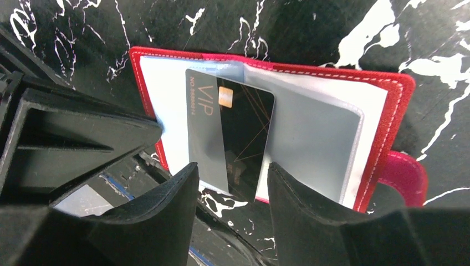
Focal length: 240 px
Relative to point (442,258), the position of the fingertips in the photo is higher.
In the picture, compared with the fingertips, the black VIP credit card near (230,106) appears higher.
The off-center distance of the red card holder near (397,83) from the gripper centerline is 7.1 cm to the right.
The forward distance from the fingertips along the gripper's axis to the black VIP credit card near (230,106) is 1.8 cm.
